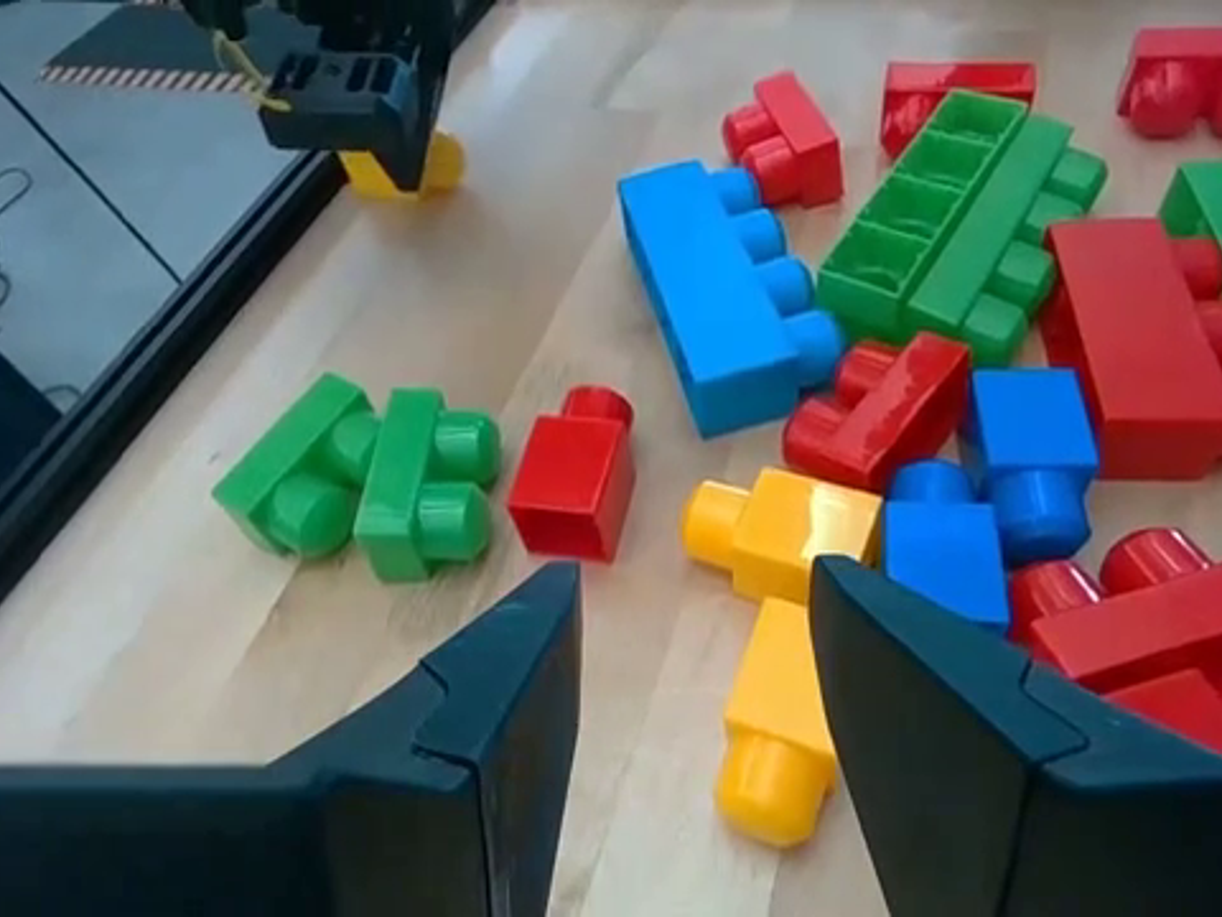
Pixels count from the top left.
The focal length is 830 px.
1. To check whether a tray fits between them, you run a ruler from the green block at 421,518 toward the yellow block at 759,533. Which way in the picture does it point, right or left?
right
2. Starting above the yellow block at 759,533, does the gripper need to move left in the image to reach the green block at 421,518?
yes
